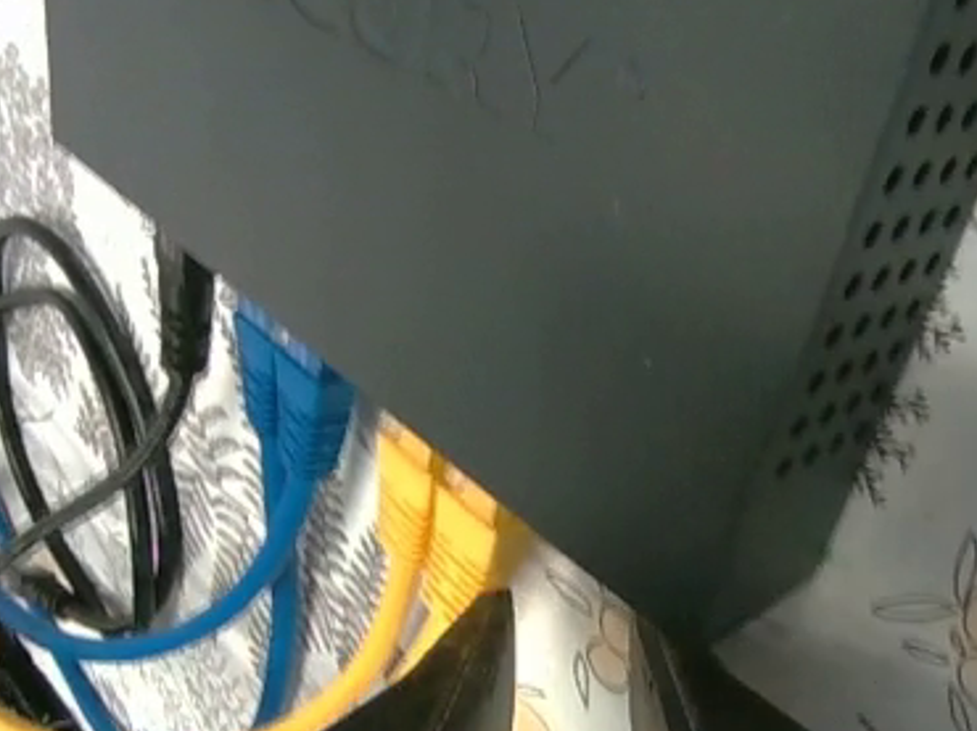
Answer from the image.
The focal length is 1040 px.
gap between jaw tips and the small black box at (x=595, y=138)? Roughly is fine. Around 7cm.
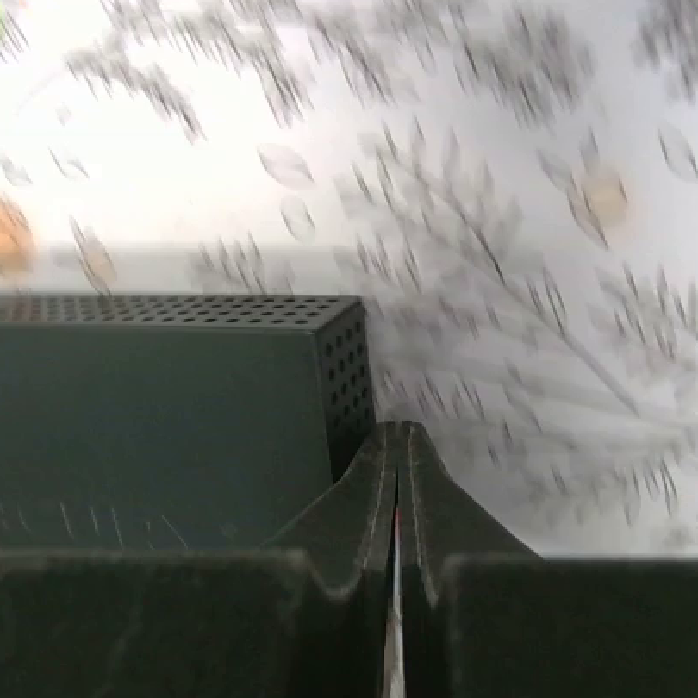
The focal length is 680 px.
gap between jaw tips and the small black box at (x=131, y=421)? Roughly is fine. Around 6cm.
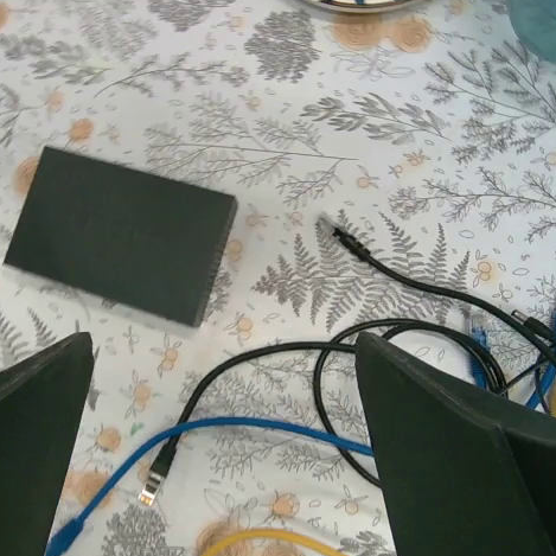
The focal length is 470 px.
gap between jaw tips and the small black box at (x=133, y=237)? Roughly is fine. Around 21cm.
